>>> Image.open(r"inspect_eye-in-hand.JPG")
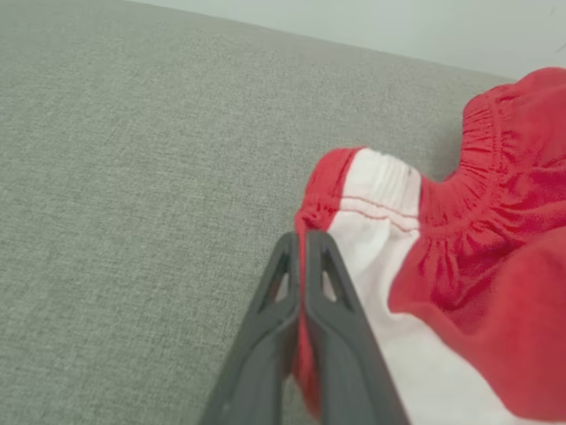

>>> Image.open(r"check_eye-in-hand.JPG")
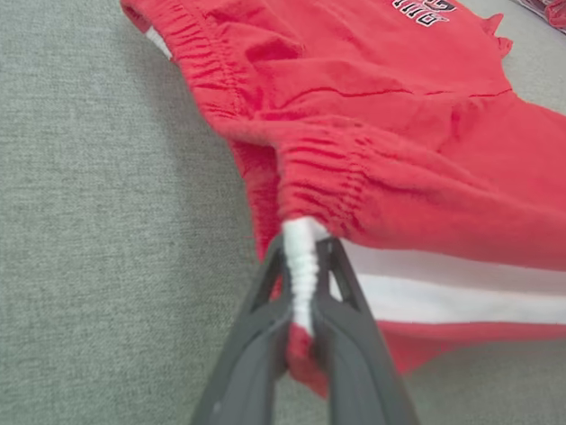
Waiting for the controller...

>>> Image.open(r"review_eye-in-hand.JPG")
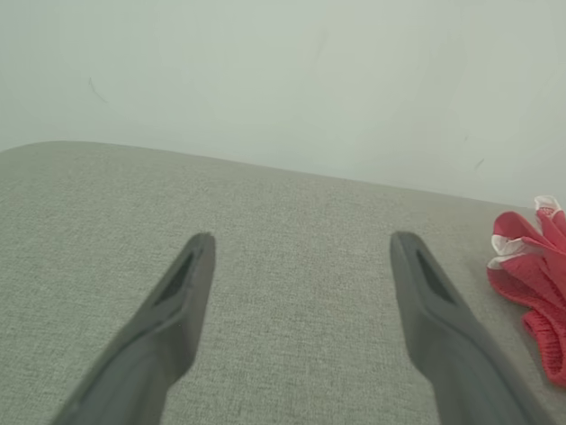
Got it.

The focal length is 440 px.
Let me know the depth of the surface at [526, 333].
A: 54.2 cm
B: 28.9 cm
B
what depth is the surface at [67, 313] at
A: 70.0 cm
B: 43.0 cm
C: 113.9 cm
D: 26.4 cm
D
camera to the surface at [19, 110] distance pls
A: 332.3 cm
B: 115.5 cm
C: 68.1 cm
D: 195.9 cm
C
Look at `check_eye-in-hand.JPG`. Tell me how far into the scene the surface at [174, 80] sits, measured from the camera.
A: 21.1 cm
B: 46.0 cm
A
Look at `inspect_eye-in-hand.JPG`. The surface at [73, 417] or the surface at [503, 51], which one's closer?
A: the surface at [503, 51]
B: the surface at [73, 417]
B
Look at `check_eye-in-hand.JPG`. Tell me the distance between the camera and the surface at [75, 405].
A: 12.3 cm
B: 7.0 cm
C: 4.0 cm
A
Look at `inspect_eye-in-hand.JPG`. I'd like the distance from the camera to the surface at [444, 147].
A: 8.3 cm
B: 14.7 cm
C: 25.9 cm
C
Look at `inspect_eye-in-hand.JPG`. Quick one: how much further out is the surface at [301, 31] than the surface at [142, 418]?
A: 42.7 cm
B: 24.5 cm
A
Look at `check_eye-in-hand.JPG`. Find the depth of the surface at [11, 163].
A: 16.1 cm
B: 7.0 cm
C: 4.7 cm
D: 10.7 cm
A
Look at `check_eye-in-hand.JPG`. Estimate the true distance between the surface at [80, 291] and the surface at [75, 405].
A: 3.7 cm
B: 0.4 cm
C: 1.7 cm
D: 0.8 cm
A
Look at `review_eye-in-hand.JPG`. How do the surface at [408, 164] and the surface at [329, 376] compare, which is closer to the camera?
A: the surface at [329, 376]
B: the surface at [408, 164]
A
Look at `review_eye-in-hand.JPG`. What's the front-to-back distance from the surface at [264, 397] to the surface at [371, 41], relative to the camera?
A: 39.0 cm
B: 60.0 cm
A
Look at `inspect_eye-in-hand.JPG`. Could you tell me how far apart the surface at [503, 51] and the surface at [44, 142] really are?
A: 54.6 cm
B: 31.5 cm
A
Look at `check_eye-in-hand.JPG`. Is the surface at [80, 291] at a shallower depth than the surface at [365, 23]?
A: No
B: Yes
B
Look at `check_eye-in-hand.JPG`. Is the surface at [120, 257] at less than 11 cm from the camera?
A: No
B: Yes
A
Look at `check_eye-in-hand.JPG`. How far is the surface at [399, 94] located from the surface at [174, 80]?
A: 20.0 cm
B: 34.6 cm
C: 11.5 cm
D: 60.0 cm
C
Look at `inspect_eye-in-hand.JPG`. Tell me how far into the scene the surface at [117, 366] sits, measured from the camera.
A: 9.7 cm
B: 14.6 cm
B
